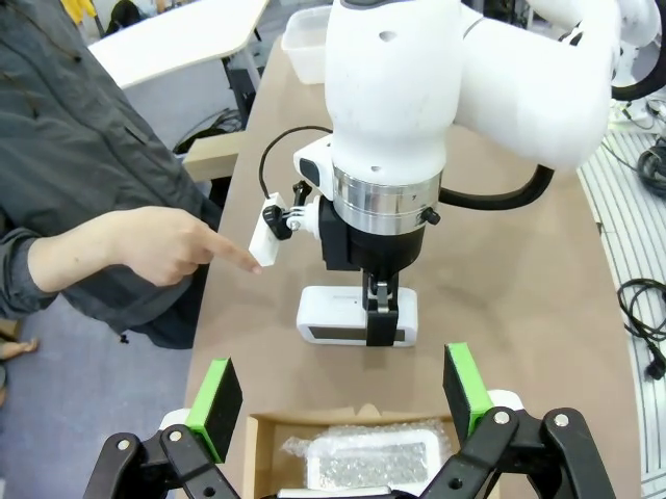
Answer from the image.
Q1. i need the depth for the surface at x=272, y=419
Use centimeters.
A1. 38 cm

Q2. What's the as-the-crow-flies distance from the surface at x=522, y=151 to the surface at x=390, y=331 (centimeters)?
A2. 20 cm

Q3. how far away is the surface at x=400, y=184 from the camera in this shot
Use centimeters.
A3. 25 cm

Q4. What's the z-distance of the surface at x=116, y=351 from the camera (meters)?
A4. 1.56 m

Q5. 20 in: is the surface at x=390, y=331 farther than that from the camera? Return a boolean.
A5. False

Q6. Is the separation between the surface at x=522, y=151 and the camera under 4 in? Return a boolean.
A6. False

